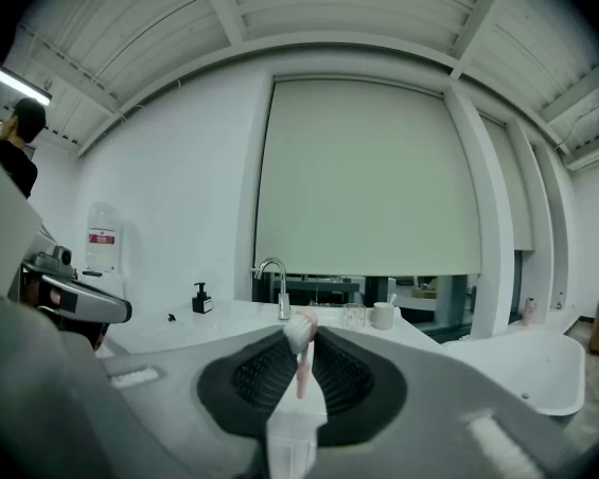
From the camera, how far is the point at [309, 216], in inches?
Approximately 36.7 in
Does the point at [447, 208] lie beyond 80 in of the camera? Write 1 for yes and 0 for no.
0
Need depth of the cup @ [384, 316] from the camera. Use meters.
Approximately 0.545 m
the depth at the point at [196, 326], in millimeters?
Approximately 499 mm
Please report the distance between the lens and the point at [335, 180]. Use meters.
Approximately 0.942 m
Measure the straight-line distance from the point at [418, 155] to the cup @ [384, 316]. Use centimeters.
Approximately 109.3 cm
